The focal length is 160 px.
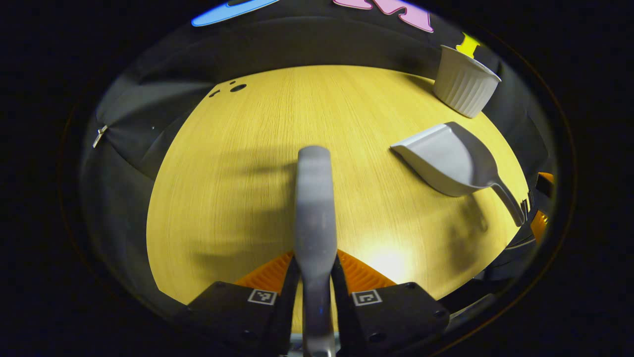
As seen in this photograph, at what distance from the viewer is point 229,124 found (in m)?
0.270

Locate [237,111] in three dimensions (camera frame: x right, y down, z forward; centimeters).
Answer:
(-17.5, -17.5, 29.0)

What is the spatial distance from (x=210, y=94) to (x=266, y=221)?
1.735 ft

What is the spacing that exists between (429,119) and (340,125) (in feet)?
0.717

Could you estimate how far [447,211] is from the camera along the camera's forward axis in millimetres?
166

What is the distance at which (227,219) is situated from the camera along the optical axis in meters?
0.176

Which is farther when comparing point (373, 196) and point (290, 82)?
point (290, 82)

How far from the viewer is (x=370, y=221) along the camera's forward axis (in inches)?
6.80

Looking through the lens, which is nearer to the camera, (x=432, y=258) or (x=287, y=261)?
(x=287, y=261)

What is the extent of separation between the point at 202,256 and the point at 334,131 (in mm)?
290

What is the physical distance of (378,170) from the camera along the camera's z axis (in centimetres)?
20.3

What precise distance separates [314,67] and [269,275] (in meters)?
0.603

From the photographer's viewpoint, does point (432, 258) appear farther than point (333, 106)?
No

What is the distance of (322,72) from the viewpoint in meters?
0.375

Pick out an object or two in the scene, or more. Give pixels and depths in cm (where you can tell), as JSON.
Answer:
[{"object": "dustpan", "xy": [448, 158]}, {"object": "yellow wood-grain tabletop", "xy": [237, 189], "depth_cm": 19.7}]

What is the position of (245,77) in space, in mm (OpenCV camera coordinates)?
(-250, -421, 406)

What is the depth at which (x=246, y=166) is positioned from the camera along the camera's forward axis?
214 mm

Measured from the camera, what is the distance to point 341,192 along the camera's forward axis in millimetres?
193
